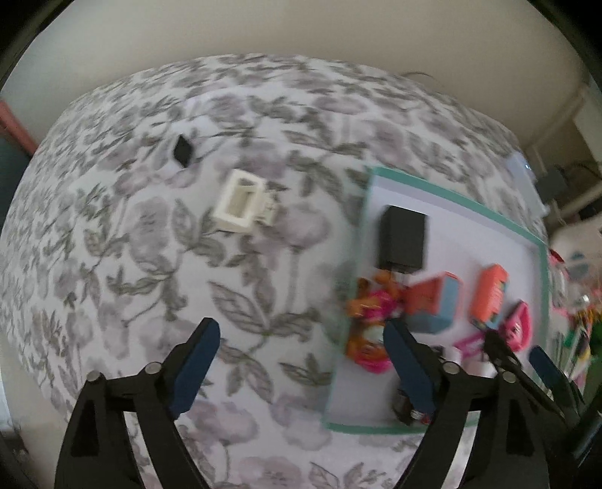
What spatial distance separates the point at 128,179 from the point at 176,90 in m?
0.194

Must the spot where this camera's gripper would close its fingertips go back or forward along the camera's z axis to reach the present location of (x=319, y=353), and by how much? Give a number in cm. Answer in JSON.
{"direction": "forward", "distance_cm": 5.3}

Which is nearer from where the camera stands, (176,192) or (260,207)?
(260,207)

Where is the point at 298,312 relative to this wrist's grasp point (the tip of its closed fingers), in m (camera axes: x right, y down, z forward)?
(-0.001, 0.011, 0.062)

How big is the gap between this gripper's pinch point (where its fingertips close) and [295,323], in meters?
0.063

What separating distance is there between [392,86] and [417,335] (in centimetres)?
37.2

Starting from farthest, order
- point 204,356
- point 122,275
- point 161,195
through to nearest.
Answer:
point 161,195
point 122,275
point 204,356

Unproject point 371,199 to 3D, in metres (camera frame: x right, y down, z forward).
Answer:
(0.072, -0.059, 0.219)

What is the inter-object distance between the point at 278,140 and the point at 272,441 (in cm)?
31.0

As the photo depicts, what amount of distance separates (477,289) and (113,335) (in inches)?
15.56

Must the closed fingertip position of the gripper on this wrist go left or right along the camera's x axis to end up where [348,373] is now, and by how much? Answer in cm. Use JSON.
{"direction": "right", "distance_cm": 4.1}

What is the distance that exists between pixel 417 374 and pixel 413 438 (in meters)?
0.175

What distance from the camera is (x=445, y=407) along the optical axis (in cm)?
4.9

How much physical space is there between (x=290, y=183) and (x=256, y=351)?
0.533ft

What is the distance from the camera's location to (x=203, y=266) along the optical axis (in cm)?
20.1

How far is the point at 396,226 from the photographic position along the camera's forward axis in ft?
0.593

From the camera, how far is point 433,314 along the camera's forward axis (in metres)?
0.125

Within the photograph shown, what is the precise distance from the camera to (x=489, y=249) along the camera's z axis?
8.28 inches

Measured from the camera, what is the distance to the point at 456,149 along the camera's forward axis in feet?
0.823

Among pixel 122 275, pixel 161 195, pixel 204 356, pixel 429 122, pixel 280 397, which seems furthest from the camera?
pixel 429 122

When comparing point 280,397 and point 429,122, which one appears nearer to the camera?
point 280,397

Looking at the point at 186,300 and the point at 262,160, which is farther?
the point at 262,160

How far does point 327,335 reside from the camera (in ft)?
0.616

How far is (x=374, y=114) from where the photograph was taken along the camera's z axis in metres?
0.256

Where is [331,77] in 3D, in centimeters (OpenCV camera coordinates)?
(4.9, -28.5, 28.0)

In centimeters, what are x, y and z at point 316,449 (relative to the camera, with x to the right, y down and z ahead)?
(1.5, 17.4, 15.7)

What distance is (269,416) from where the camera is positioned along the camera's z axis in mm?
166
